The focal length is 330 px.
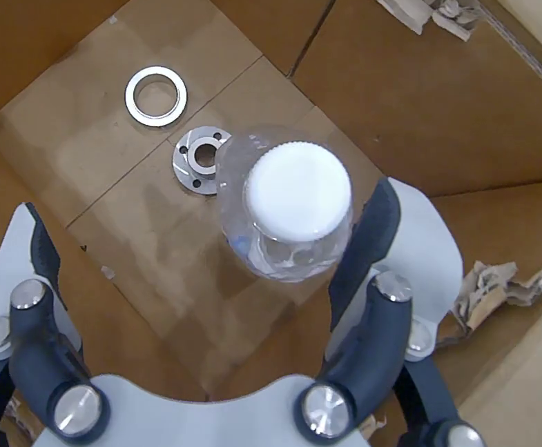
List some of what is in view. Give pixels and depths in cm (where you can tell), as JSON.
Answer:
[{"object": "flange", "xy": [196, 159], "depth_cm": 26.6}, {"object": "bottle", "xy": [294, 210]}, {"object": "ring", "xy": [155, 94]}]

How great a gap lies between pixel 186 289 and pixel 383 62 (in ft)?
0.699

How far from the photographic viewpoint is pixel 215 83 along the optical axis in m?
0.270

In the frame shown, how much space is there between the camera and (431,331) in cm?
9.1

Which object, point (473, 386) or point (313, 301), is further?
point (313, 301)

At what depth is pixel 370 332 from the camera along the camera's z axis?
0.080 metres

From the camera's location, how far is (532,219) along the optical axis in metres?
0.165

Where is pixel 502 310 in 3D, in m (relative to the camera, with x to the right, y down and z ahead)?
(0.090, 0.034, 0.149)

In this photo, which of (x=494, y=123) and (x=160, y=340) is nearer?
(x=494, y=123)

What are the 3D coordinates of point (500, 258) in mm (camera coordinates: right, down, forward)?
(99, 15, 162)

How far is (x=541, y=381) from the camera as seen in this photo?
0.134 meters

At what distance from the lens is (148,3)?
10.06 inches

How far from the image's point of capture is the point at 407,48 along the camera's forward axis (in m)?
0.165

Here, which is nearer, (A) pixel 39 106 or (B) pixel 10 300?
(B) pixel 10 300

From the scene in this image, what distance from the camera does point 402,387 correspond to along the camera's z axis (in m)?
0.091

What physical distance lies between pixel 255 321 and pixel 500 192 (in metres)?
0.189

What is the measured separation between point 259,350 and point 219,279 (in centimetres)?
6.0

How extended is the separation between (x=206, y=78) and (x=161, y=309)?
193 mm
